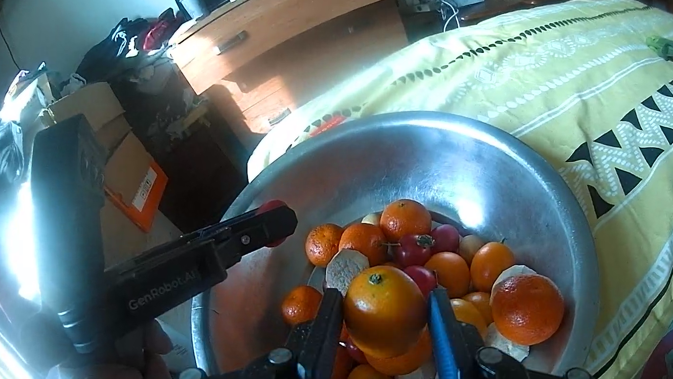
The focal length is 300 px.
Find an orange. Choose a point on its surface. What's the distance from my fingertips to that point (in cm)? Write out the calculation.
Where the fingertips would meet: pixel (382, 310), depth ~ 12.9 cm
Orange: pixel (385, 310), depth ~ 10.7 cm
Ahead = object depth - fingertip depth = 10.7 - 12.9 = -2.2 cm
Right of the fingertips ~ 0.1 cm
Down from the fingertips ~ -0.6 cm
Distance = sqrt(ahead**2 + right**2 + down**2) = sqrt((-2.2)**2 + 0.1**2 + (-0.6)**2) = 2.3 cm
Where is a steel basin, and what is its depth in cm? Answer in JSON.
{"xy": [482, 145], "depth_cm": 22.4}
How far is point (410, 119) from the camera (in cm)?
25.1
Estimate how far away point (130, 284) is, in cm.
8.3
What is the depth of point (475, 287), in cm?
21.3
